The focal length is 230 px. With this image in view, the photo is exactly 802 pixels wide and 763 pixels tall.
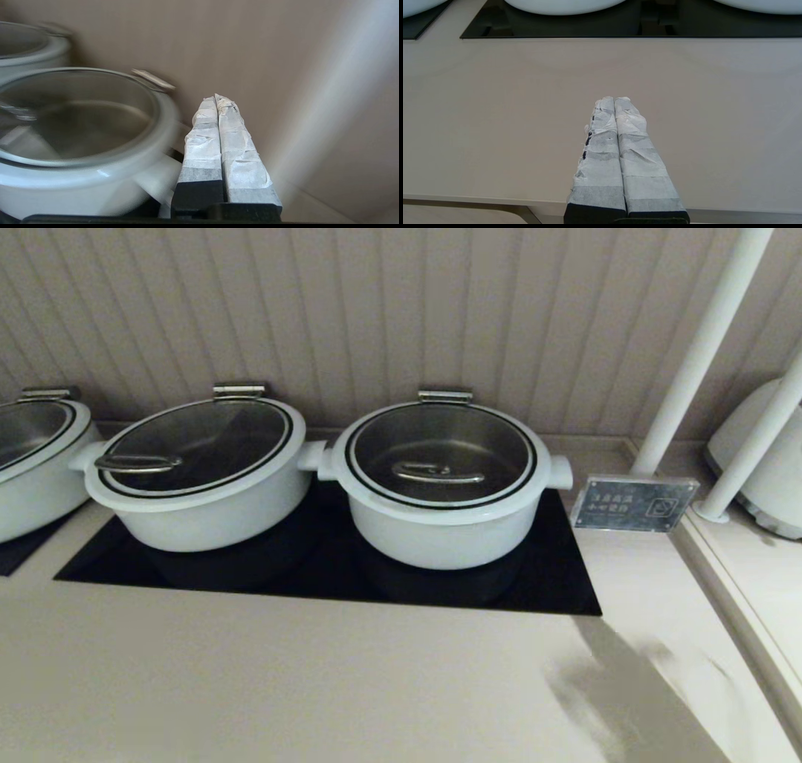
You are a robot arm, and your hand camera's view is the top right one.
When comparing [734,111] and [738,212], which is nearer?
[738,212]

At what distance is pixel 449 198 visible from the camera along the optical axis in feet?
0.733

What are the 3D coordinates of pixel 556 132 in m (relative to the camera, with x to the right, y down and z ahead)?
(-0.055, 0.025, 0.272)

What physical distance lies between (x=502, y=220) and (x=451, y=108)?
6.75 inches

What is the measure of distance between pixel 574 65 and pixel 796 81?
308 mm

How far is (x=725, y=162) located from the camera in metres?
0.242

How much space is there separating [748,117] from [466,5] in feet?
1.859

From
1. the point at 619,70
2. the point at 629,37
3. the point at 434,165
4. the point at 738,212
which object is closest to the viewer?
the point at 738,212

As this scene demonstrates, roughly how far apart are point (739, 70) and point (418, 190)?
1.395ft

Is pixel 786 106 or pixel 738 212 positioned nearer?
pixel 738 212

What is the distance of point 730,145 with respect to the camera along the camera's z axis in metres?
0.256

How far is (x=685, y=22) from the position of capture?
1.380ft

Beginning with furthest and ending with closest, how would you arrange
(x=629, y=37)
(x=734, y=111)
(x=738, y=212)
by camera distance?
(x=629, y=37)
(x=734, y=111)
(x=738, y=212)

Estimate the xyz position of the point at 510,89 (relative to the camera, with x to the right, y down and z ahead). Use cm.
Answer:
(-13.0, -3.1, 32.1)

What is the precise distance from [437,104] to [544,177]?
0.198m

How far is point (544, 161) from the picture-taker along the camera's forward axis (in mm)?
247

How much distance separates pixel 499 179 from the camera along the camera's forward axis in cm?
23.5

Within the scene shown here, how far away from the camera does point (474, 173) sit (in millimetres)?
239

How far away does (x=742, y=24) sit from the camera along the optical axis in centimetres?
40.9

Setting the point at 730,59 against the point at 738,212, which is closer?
the point at 738,212

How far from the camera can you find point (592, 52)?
1.222 feet

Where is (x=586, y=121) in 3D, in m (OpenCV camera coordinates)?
(-0.020, 0.011, 0.282)

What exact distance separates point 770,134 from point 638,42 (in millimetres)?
228
